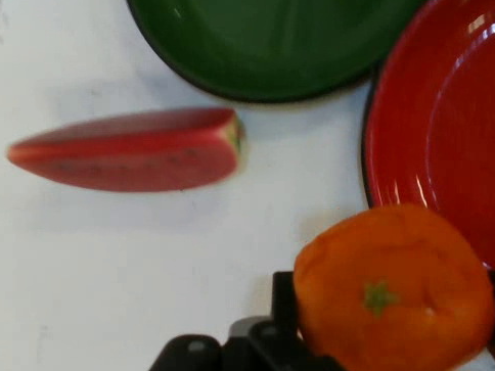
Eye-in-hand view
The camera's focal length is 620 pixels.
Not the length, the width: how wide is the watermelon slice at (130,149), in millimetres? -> approximately 51 millimetres
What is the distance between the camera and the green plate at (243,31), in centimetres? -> approximately 41.5 centimetres
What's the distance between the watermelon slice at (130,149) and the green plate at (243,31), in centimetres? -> approximately 11.6 centimetres
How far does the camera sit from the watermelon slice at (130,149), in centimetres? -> approximately 36.4 centimetres
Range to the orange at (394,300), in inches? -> approximately 6.0 inches
